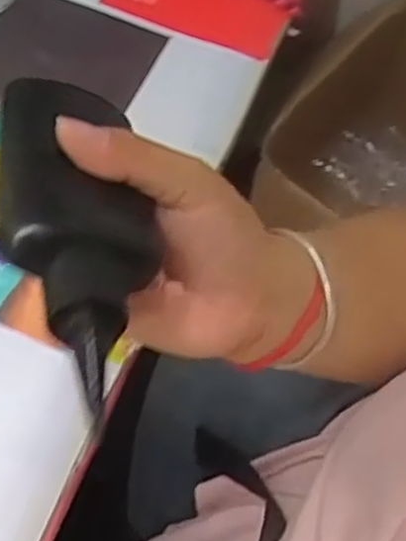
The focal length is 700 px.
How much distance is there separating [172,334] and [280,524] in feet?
0.728

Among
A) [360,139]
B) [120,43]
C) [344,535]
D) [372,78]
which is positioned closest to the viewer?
[344,535]

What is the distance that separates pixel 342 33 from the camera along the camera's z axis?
0.958 metres

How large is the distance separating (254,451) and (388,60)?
2.001 feet

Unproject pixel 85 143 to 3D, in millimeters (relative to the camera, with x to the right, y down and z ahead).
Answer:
(-41, -44, 239)

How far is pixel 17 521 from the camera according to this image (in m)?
0.404

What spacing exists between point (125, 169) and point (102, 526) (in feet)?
1.299

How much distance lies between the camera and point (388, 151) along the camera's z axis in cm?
110.3

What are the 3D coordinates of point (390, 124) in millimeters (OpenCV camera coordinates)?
(275, -217, 1046)

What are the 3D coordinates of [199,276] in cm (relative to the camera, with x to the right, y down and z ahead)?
(-0.2, 0.2, 27.2)

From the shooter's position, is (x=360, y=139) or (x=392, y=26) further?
(x=360, y=139)

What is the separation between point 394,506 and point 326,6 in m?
0.753

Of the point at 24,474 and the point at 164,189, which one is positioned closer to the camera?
the point at 164,189

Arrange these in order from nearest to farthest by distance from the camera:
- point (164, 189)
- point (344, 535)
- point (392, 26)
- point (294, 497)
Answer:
1. point (164, 189)
2. point (344, 535)
3. point (294, 497)
4. point (392, 26)

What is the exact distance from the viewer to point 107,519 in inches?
22.51

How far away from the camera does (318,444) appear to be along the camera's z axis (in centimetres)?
50.5

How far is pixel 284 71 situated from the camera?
1035mm

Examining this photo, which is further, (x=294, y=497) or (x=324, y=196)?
(x=324, y=196)

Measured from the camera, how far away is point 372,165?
1.030 m

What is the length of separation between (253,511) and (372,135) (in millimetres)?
719

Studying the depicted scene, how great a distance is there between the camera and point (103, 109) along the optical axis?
10.92 inches

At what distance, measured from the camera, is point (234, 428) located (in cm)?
51.1
